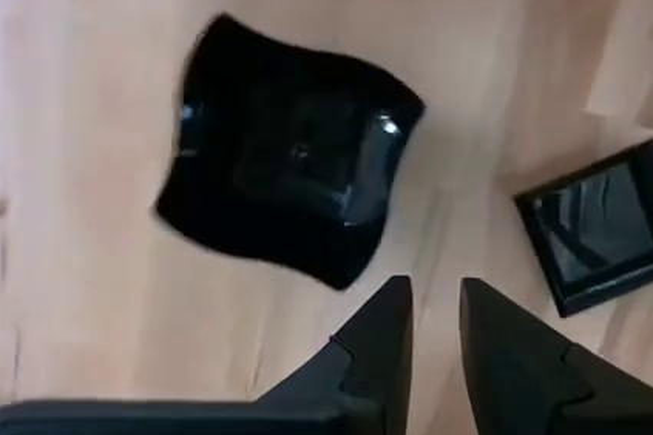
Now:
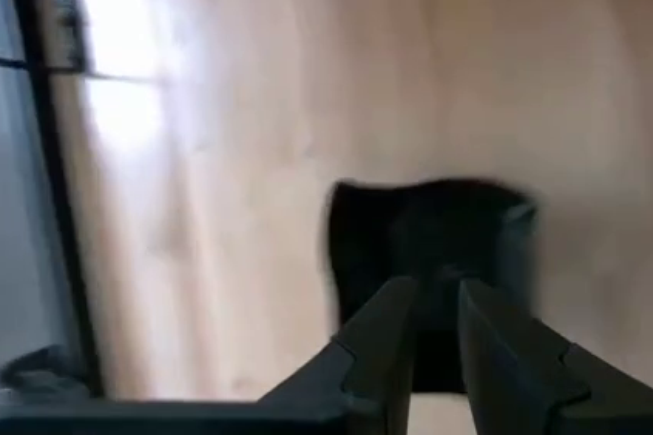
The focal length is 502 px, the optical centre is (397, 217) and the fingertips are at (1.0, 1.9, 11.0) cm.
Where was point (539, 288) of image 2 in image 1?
[391, 194]
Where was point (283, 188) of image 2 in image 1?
out of view
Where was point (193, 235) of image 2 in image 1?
out of view
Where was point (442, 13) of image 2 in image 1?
out of view
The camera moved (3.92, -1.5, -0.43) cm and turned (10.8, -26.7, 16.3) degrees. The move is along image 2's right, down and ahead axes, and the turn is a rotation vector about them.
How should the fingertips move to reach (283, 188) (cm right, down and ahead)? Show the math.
In image 1: out of view, so can't triangulate
Depth ≈ 25.9 cm
Right of the camera = (x - centre x) × depth / focal length = (283 - 397) × 25.9 / 502 = -5.9 cm
Down from the camera = (y - centre y) × depth / focal length = (188 - 217) × 25.9 / 502 = -1.5 cm
Offset = (right, down, depth) - fingertips = (-5.9, -1.5, 25.9) - (1.0, 1.9, 11.0) = (-6.9, -3.4, 14.9) cm
Between the fingers? no
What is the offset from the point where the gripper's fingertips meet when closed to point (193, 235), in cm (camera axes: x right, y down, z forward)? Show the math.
In image 1: out of view, so can't triangulate
Depth ≈ 28.9 cm
Right of the camera = (x - centre x) × depth / focal length = (193 - 397) × 28.9 / 502 = -11.7 cm
Down from the camera = (y - centre y) × depth / focal length = (235 - 217) × 28.9 / 502 = 1.0 cm
Offset = (right, down, depth) - fingertips = (-11.7, 1.0, 28.9) - (1.0, 1.9, 11.0) = (-12.7, -0.9, 17.9) cm
Between the fingers? no
